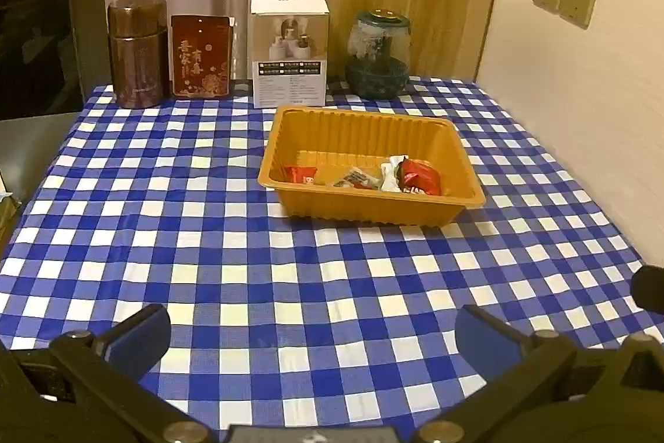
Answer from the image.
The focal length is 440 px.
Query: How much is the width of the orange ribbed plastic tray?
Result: My estimate is 271 millimetres.
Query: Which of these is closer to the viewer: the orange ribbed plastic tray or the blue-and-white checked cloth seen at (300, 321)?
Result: The blue-and-white checked cloth.
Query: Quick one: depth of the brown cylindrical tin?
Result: I'd say 667 millimetres.
